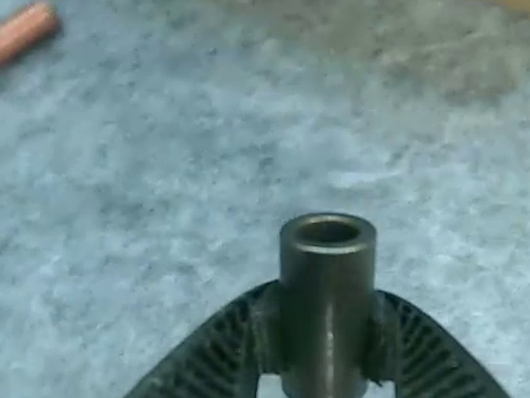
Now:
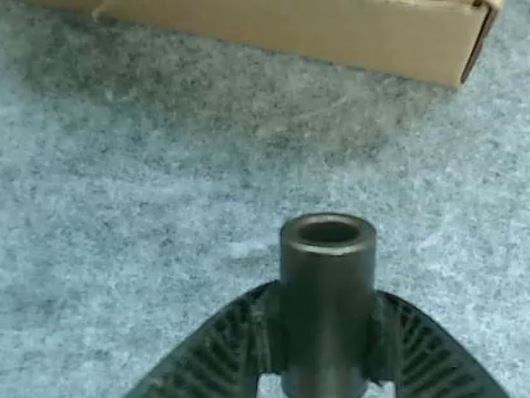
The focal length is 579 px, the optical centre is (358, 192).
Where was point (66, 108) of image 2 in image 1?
[175, 1]
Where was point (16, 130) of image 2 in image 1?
[119, 17]
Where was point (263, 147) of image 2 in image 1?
[381, 75]
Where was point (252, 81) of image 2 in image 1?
[380, 1]
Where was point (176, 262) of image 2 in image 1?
[275, 183]
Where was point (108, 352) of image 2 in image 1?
[193, 267]
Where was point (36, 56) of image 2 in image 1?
out of view
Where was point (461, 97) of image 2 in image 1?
out of view
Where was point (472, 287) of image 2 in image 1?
out of view
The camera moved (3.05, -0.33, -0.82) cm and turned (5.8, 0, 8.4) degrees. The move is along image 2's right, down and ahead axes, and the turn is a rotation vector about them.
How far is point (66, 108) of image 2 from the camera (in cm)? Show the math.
Match in image 1: (175, 1)
Lens distortion: small
With the camera's turn undone = (175, 1) rotated by (-5.8, 0, -8.4) degrees = (159, 92)
Parallax in x = 159 − 66 = 93 px
Pixels from centre = 159 − 358 = -199 px
Depth = (focal length × move right − pixels from centre × move ahead) / parallax = (579 × 3.05 − (-199) × (-0.82)) / 93 = (1765.95 − 163.18) / 93 = 1602.77 / 93 = 17.2 cm
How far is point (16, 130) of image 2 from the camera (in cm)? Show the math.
Match in image 1: (119, 17)
Lens distortion: small
With the camera's turn undone = (119, 17) rotated by (-5.8, 0, -8.4) degrees = (106, 115)
Parallax in x = 106 − 16 = 90 px
Pixels from centre = 106 − 358 = -252 px
Depth = (focal length × move right − pixels from centre × move ahead) / parallax = (579 × 3.05 − (-252) × (-0.82)) / 90 = (1765.95 − 206.64) / 90 = 1559.31 / 90 = 17.3 cm
